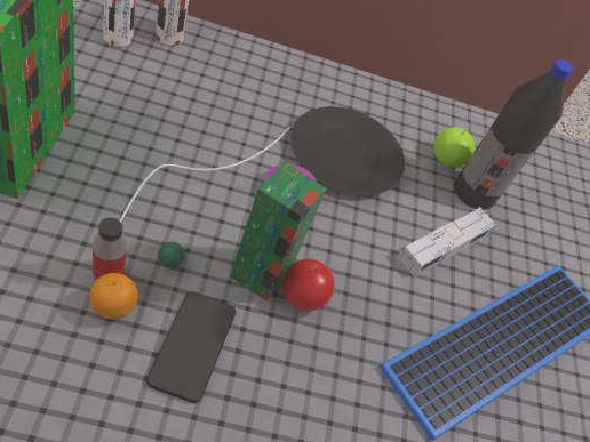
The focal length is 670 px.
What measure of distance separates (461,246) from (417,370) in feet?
0.87

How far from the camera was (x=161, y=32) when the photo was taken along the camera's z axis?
129.3 centimetres

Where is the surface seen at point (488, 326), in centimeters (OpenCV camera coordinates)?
(31.4, 17.1, 107.1)

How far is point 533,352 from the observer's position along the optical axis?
106.4 centimetres

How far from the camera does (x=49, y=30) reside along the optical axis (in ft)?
3.06

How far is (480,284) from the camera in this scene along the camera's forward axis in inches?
44.98

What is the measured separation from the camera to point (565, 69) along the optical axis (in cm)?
104.1

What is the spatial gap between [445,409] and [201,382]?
354 millimetres

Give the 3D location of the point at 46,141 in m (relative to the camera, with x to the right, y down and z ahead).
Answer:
(-0.385, -0.123, 1.059)

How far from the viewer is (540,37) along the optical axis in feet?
5.25

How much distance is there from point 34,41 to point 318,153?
20.53 inches

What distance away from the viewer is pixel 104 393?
34.24 inches

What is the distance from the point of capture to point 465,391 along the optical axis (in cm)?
98.5

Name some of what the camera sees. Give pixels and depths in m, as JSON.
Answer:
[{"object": "plate", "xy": [348, 151], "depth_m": 1.257}, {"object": "ball", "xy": [170, 255], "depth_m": 0.982}, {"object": "bottle", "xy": [513, 138], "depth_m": 1.119}]
